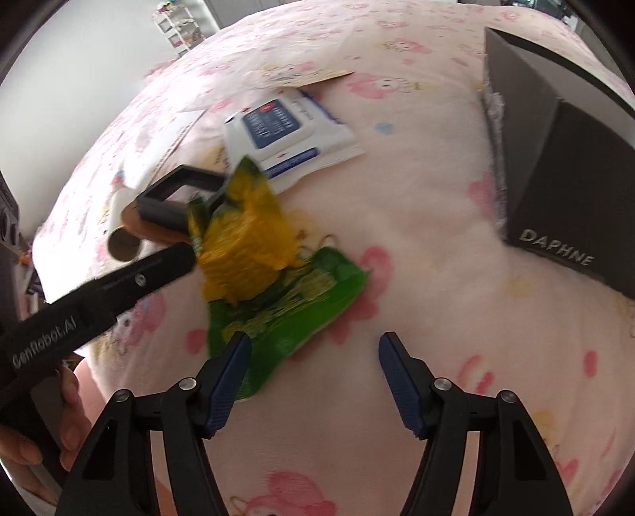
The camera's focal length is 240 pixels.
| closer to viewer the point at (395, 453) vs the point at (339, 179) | point at (395, 453) |
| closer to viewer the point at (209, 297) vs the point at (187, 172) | point at (209, 297) |
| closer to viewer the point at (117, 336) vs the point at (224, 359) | point at (224, 359) |
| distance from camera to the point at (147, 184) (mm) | 236 |
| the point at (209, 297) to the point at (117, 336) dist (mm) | 102 |
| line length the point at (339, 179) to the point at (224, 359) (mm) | 133 |
